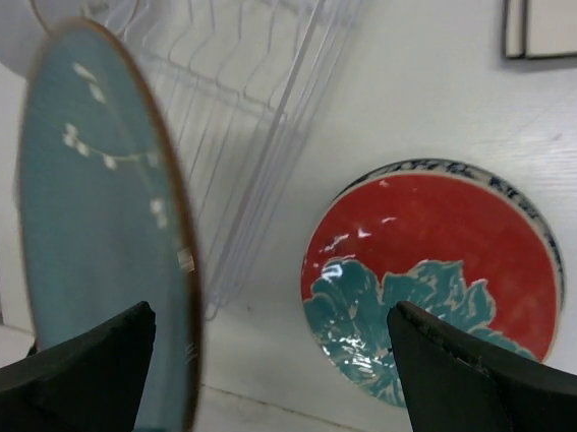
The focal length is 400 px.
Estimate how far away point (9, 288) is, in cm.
71.3
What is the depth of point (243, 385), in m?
0.49
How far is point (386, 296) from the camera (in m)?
0.36
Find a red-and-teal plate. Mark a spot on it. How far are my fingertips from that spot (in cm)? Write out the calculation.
Where the fingertips would meet: pixel (270, 309), depth ≈ 14.9 cm
Red-and-teal plate: pixel (437, 234), depth ≈ 33.3 cm
Forward = object depth − fingertip depth = 33.3 − 14.9 = 18.4 cm
Right of the fingertips ≈ 13.7 cm
Down from the fingertips ≈ -3.4 cm
Total distance = √(forward² + right² + down²) = √(18.4² + 13.7² + (-3.4)²) = 23.2 cm
